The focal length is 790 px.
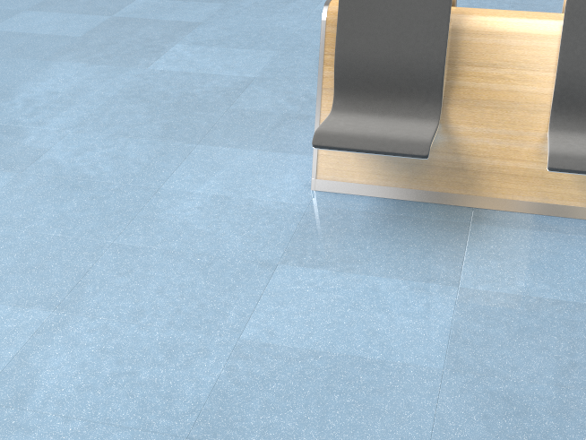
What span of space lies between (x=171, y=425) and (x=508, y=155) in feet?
6.31

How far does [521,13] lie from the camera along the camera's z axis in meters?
3.45

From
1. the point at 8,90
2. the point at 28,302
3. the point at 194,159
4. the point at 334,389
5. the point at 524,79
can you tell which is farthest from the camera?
the point at 8,90

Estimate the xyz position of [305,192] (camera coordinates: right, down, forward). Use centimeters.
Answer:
(6, -13, 377)

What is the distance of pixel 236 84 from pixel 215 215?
1.58m

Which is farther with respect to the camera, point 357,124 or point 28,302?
point 357,124

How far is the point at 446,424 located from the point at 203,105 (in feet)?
9.16

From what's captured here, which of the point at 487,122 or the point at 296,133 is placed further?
the point at 296,133

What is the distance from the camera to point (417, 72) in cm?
349

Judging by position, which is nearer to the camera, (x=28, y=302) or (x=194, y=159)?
(x=28, y=302)

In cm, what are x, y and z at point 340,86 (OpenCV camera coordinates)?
(21, -60, 362)

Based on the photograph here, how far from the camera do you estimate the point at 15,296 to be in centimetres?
315

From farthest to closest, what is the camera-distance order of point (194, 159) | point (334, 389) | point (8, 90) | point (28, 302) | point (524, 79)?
point (8, 90) > point (194, 159) > point (524, 79) > point (28, 302) > point (334, 389)

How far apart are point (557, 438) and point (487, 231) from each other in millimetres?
1210

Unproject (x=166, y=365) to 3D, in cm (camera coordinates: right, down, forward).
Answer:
(-44, 50, 276)

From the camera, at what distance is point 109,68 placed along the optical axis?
5.27 metres

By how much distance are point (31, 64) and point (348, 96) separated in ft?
8.72

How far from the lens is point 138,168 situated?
4.04 m

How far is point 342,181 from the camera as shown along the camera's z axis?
12.3 ft

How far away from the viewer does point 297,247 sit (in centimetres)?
336

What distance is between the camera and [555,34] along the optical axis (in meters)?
3.37

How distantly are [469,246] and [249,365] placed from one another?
1.13 meters

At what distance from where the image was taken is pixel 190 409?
256 centimetres
